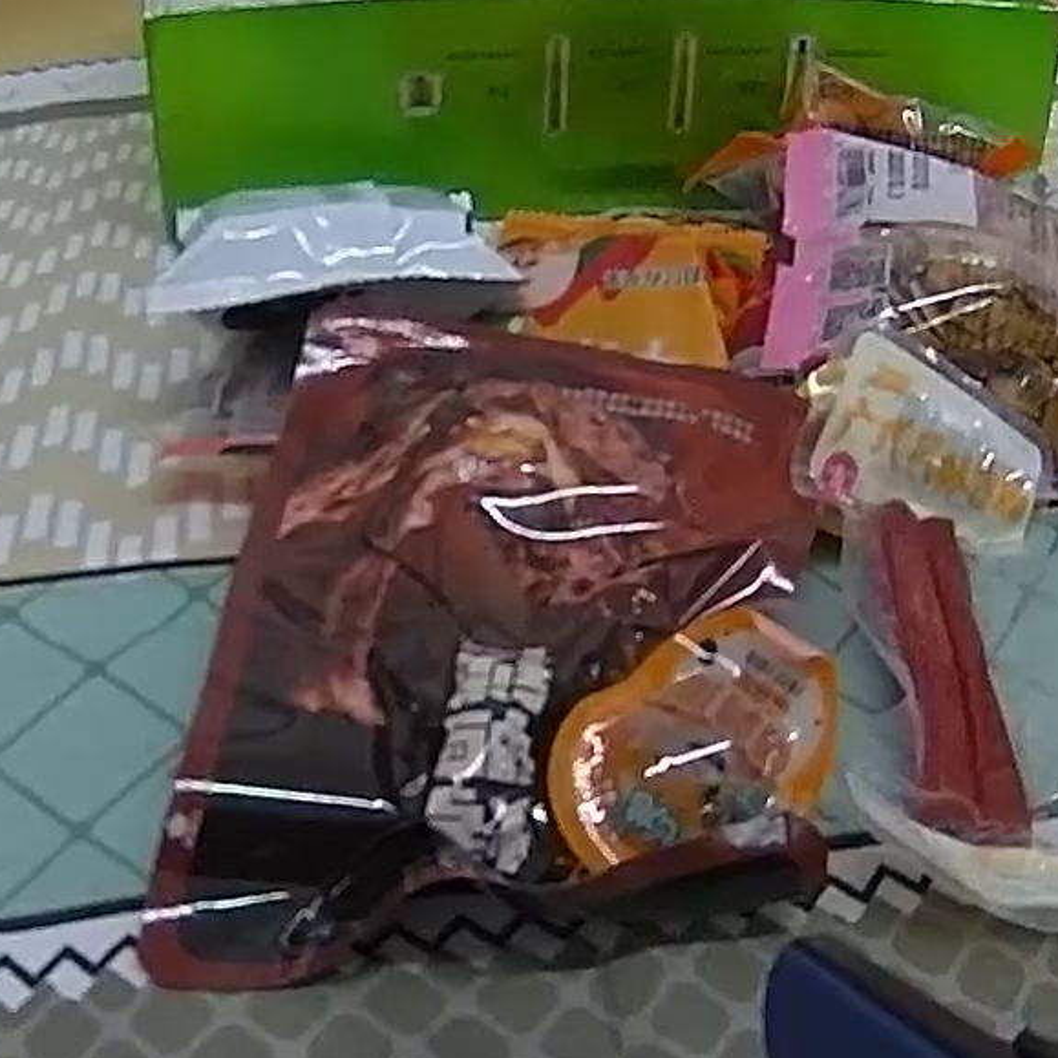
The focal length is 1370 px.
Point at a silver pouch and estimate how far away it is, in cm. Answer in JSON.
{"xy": [324, 253], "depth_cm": 28.4}
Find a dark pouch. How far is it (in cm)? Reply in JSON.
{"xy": [479, 609], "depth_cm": 22.4}
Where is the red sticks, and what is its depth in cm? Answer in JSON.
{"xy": [945, 673], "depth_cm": 21.4}
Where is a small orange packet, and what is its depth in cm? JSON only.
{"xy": [689, 746], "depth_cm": 18.8}
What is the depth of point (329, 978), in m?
0.19
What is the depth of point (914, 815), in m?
0.19
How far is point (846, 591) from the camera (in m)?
0.25
